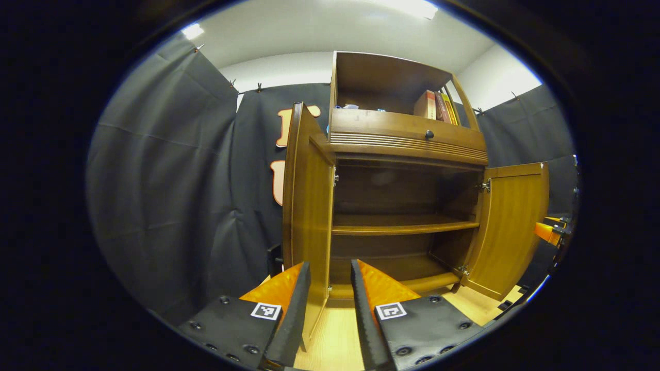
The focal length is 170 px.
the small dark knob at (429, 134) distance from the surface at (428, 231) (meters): 0.319
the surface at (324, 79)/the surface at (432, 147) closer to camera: surface at (432, 147)
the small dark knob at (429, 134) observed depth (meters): 0.388
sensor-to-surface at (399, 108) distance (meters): 0.779
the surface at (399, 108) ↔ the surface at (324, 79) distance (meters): 0.625
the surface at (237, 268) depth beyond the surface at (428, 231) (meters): 0.360
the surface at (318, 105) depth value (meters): 0.924
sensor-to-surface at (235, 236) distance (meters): 0.818
